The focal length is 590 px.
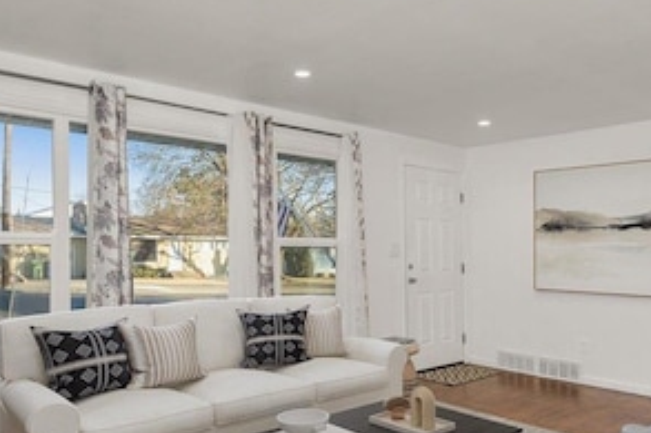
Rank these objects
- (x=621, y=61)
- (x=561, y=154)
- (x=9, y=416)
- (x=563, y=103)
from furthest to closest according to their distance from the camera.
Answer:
(x=561, y=154) → (x=563, y=103) → (x=621, y=61) → (x=9, y=416)

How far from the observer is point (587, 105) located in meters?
4.64

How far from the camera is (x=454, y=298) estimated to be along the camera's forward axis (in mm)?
6321

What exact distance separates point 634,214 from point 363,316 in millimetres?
2527

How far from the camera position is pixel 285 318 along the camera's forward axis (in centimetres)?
398

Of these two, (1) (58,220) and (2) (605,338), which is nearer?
(1) (58,220)

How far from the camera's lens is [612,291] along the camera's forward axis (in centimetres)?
524

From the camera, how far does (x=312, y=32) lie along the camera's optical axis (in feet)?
10.5

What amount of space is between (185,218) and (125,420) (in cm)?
189

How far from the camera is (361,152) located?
552cm

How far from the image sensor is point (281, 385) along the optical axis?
3.40 m

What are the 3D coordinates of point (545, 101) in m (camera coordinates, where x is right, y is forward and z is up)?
(1.68, 4.52, 0.86)

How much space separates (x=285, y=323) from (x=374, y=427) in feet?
4.40

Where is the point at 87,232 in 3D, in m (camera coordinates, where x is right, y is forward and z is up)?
(-1.52, 3.84, -0.11)

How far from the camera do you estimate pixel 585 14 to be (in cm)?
292

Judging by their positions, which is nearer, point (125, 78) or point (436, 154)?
point (125, 78)

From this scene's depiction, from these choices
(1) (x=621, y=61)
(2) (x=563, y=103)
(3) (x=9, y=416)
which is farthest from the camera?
(2) (x=563, y=103)

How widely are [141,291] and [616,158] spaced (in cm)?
418

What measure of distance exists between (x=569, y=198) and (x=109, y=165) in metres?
4.08

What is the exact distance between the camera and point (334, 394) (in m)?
3.60

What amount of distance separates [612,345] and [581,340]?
11.5 inches

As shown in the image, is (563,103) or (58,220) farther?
(563,103)

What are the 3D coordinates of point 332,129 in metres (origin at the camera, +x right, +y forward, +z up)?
(0.07, 5.28, 0.75)
